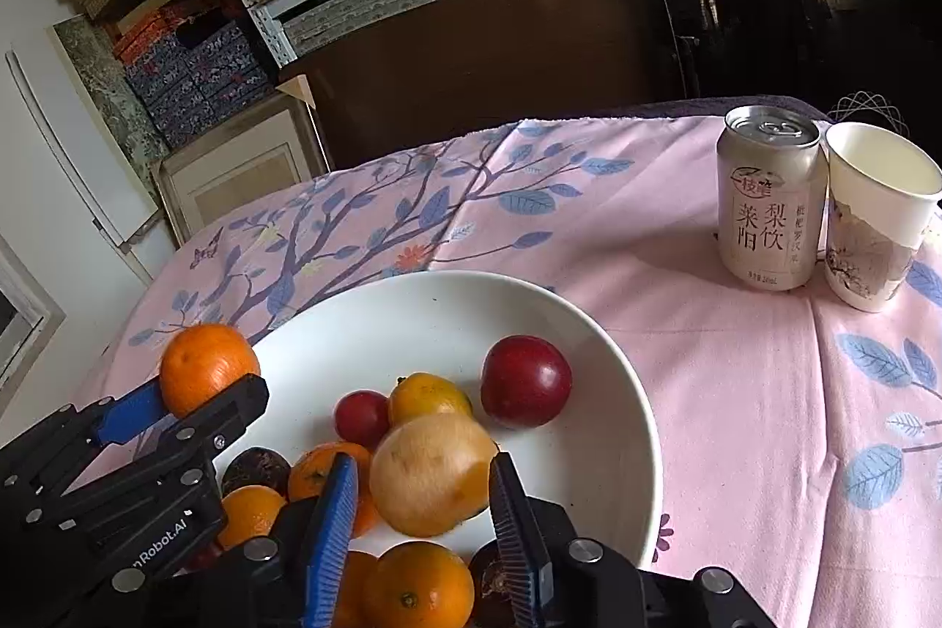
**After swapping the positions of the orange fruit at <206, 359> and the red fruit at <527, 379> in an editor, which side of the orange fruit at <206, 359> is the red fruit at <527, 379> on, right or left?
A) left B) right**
A

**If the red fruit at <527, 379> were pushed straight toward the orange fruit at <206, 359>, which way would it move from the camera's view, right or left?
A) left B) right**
A

